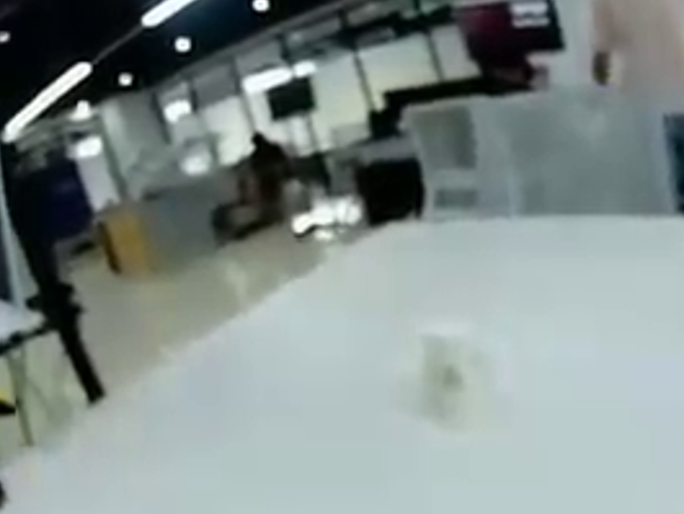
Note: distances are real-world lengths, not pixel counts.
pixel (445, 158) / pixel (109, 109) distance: 4.55 metres.
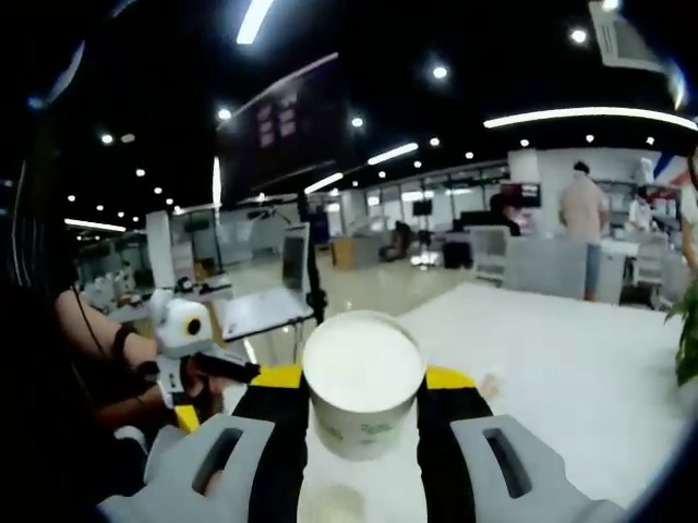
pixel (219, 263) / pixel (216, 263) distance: 0.16 metres.
